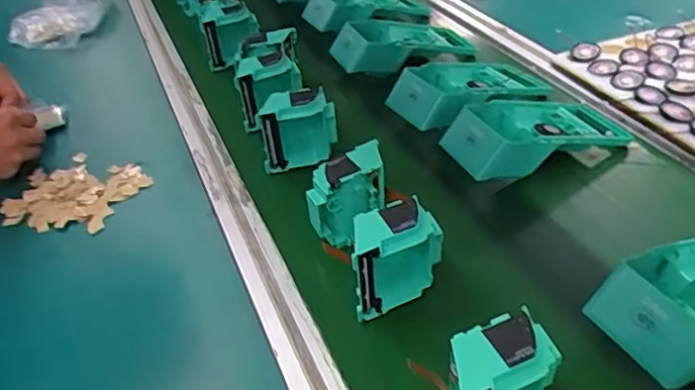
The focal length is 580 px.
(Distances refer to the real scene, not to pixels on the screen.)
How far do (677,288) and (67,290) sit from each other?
0.515 m

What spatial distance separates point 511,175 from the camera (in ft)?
1.811

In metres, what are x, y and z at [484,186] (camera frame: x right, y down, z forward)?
(0.130, -0.008, 0.549)

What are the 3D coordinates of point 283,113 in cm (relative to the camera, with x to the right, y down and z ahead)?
(-6.3, -8.1, 57.5)

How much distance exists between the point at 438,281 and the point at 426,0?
61.0 cm

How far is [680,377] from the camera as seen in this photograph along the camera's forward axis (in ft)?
1.200

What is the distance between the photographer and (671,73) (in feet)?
2.192

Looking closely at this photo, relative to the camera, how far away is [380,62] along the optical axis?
74.2 centimetres

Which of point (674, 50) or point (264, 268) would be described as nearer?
point (264, 268)

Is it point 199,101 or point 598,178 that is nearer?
point 598,178

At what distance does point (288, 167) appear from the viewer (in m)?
0.621

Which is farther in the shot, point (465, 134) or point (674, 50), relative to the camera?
point (674, 50)

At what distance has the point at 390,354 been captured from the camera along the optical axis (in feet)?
1.425

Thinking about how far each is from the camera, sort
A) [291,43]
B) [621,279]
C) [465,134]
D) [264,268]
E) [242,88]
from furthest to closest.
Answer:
[291,43] → [242,88] → [465,134] → [264,268] → [621,279]

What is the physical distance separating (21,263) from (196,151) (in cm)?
20.6

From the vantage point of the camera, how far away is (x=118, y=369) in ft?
1.576

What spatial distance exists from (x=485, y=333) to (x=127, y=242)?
0.364 metres

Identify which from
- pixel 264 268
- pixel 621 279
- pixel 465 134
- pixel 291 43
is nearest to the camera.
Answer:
pixel 621 279

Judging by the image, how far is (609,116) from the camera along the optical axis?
62.6 cm

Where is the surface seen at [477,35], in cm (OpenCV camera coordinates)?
(19.8, -24.4, 88.1)

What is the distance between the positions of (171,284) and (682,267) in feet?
1.389

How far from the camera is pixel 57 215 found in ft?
1.893

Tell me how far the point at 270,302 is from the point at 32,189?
1.078ft
